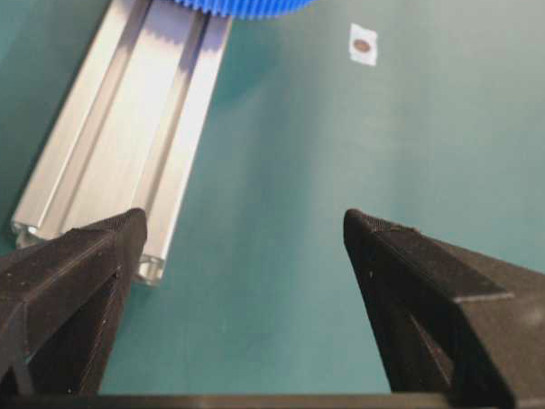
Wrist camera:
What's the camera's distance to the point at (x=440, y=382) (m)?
It's roughly 0.121 metres from the lens.
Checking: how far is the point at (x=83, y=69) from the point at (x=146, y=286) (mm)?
Roughly 110 millimetres.
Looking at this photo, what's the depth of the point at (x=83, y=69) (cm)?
Depth: 26.7 centimetres.
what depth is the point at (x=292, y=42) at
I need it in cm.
Around 34.4 centimetres.
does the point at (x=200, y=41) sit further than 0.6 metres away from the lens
No
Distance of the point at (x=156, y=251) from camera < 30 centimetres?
Yes
